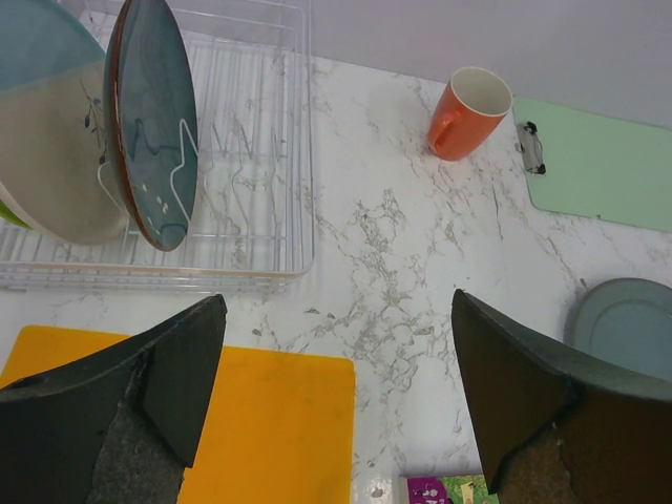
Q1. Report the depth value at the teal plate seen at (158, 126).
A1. Looks like 13.2 inches.

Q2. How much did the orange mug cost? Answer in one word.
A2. Unknown

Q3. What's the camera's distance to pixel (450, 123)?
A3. 19.7 inches from the camera.

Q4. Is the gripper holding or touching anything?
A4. No, the gripper's jaws are open and nothing is between them.

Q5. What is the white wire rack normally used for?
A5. It is normally used to hold dishes while they dry or are stored.

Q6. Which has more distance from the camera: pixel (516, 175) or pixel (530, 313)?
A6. Probably pixel (516, 175).

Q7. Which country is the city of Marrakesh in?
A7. Morocco

